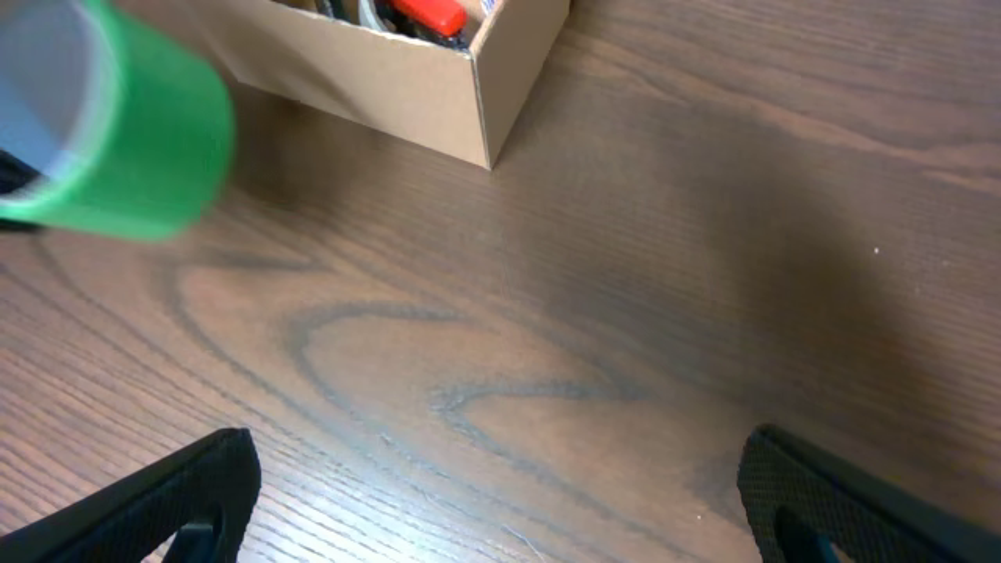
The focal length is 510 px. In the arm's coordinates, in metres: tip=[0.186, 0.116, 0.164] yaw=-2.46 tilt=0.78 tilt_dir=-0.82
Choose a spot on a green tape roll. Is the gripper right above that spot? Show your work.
Green tape roll: at (133, 174)
Going straight down, the gripper lands at: (519, 463)
Offset right in the picture ≈ -0.139 m
Offset up in the picture ≈ 0.099 m
Picture right, in the arm's axes = (cos(yaw), sin(yaw)) = (cos(-2.46), sin(-2.46)) = (-0.777, -0.630)
Picture up, in the arm's axes = (-sin(yaw), cos(yaw)) = (0.630, -0.777)
Move = offset right * picture right + offset up * picture up = -0.139 * (-0.777, -0.630) + 0.099 * (0.630, -0.777) = (0.170, 0.011) m
Target = tip + move = (0.186, 0.116) + (0.170, 0.011) = (0.356, 0.127) m
Distance to move = sqrt(0.170^2 + 0.011^2) = 0.170 m
Lined up (within 0.02 m)? 0.170 >= 0.02, so no
